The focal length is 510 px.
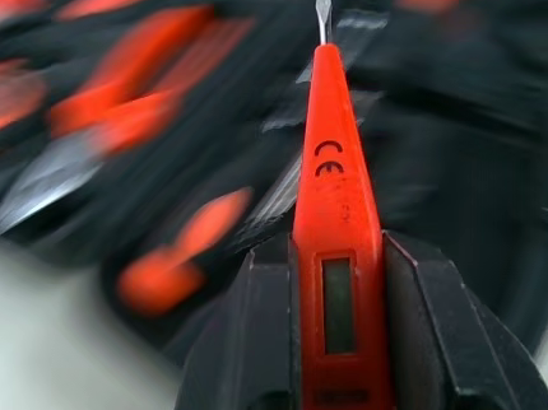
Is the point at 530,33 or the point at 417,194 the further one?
the point at 530,33

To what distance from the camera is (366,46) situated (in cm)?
23.1

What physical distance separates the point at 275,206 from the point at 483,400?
135 millimetres

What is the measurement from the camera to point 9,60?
252 mm

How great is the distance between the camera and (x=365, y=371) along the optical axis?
0.078 meters

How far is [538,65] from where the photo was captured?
21.7cm

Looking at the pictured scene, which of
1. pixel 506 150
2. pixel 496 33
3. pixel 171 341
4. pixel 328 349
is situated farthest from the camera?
pixel 496 33

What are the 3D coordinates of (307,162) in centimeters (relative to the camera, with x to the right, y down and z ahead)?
(0.6, -0.8, 9.7)

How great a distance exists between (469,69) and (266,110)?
3.52 inches

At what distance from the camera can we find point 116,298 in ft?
0.565

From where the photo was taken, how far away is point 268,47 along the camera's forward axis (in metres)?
0.230

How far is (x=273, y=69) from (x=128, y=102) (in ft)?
0.213

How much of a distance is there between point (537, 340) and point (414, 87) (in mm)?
115

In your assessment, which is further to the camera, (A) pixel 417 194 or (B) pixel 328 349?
(A) pixel 417 194

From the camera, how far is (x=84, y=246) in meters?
0.181

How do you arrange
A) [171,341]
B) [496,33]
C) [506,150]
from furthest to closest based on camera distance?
[496,33] > [506,150] > [171,341]

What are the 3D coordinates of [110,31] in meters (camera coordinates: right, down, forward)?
(-0.081, -0.086, 0.253)

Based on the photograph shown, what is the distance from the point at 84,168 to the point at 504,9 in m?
0.205

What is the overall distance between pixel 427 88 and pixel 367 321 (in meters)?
0.155

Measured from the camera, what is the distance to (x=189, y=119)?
20.9 centimetres

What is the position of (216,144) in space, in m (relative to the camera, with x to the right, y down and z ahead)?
(-0.023, -0.024, 0.202)

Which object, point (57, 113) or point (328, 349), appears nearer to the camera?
point (328, 349)

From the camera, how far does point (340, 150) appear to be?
0.097 metres
